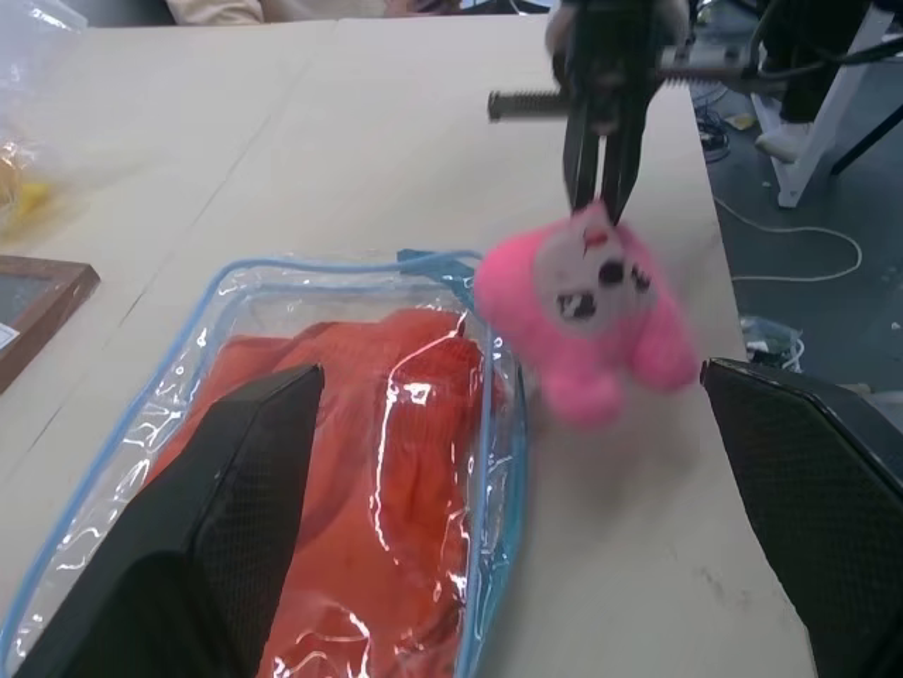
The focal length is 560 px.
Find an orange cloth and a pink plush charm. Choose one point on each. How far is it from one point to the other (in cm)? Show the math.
Orange cloth: pixel (371, 603), depth ≈ 22.1 cm
Pink plush charm: pixel (572, 290), depth ≈ 22.3 cm
Offset across the image ≈ 14.9 cm
Depth offset = 22.3 − 22.1 = 0.2 cm
Total distance = √(offset across the image² + depth offset²) = √(14.9² + 0.2²) = 14.9 cm
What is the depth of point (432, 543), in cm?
23.6
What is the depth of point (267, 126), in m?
0.563
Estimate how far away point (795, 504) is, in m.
0.074
